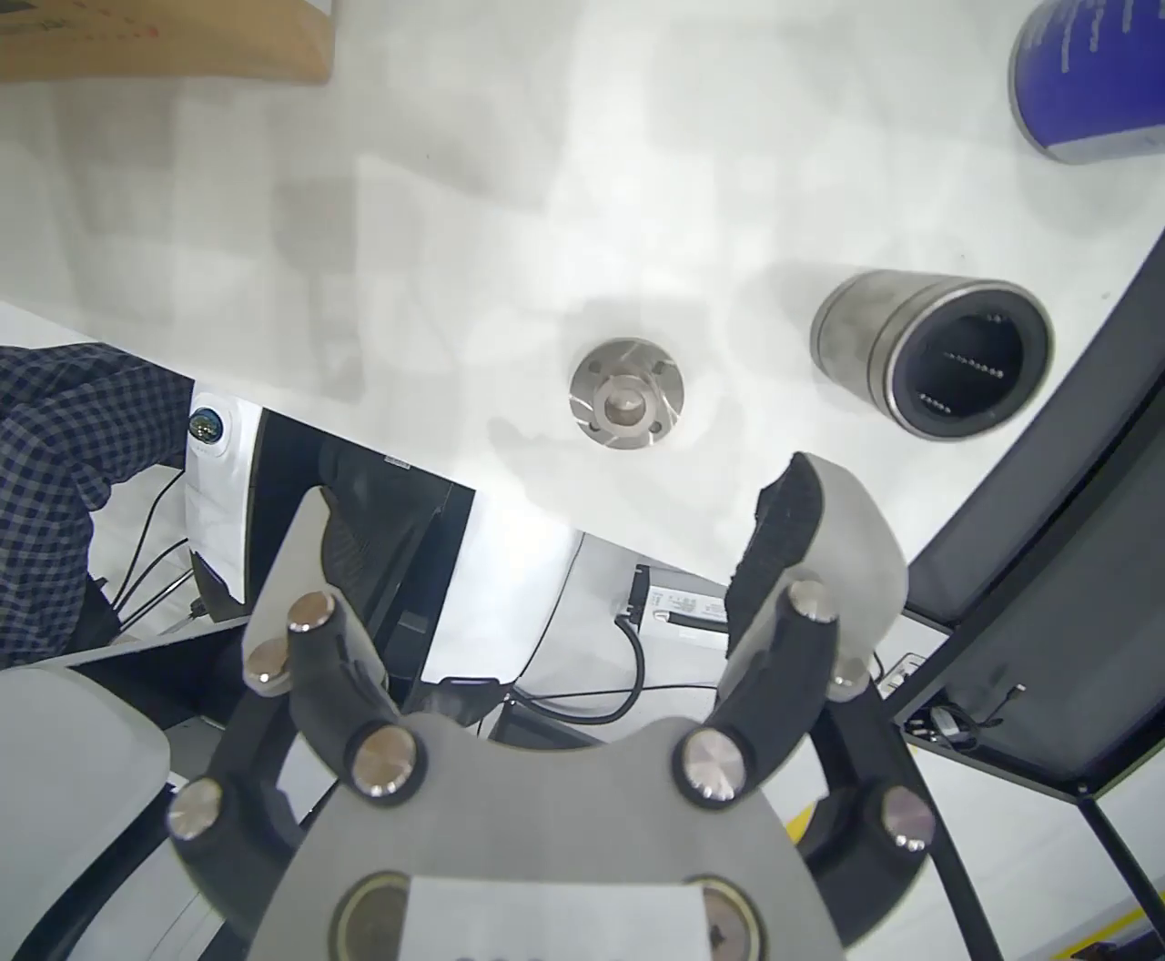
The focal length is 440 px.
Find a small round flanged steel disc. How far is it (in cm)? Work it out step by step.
Position in the image: (629, 385)
Opposite edges: (571, 394), (683, 394)
Size in pixels = 683 - 571 = 112 px
Actual size: about 5.6 cm
Depth = focal length * actual size / size in pixels = 440 * 5.6 / 112 = 22.0 cm
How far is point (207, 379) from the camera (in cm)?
26.1
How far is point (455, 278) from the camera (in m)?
0.211
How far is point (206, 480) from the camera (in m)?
0.603
